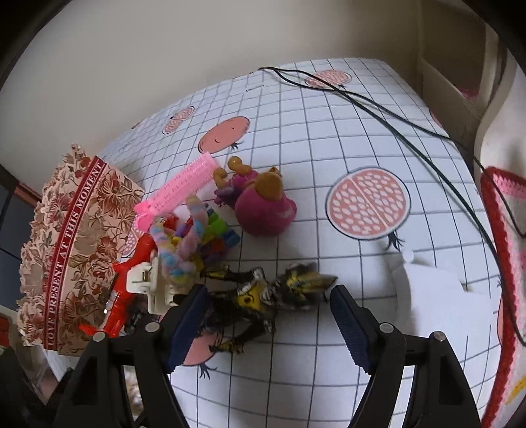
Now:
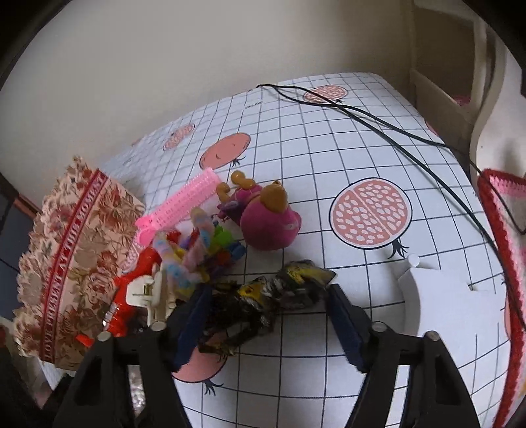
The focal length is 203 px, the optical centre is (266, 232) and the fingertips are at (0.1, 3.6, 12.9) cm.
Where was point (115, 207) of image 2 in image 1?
[114, 193]
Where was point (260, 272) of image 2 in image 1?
[256, 259]
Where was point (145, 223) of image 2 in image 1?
[143, 208]
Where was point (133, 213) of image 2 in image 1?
[132, 197]
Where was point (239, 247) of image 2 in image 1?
[233, 236]
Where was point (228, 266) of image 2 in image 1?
[223, 254]
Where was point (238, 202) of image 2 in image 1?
[233, 189]
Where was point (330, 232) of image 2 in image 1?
[326, 221]
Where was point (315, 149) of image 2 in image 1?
[314, 135]
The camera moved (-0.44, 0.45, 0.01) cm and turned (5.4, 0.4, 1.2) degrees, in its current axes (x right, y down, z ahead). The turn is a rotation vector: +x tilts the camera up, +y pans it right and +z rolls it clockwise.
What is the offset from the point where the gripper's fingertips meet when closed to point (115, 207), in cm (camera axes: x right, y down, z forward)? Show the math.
In image 1: (114, 193)
Lens distortion: too large to triangulate
Depth: about 18.6 cm
Right of the camera: about -17.6 cm
Down from the camera: about -2.8 cm
From the fingertips = (right, down, depth) - fingertips = (-17.6, -2.8, 18.6) - (0.1, 3.6, 12.9) = (-17.7, -6.4, 5.7) cm
Would closing now pinch that exact spot? no
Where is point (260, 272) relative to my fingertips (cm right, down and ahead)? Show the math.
In image 1: (256, 259)
Lens distortion: small
Corrected for the turn = (256, 259) rotated by (-5.4, -0.4, -1.2) degrees = (255, 279)
Disparity in y = 279 - 272 = 7 px, too small to triangulate
Depth: about 14.5 cm
Right of the camera = (x - centre x) * depth / focal length = (260 - 266) * 14.5 / 203 = -0.4 cm
Down from the camera = (y - centre y) * depth / focal length = (272 - 232) * 14.5 / 203 = 2.9 cm
From the fingertips = (right, down, depth) - fingertips = (-0.4, 2.9, 14.5) - (0.1, 3.6, 12.9) = (-0.5, -0.7, 1.6) cm
Would closing now pinch that exact spot? no
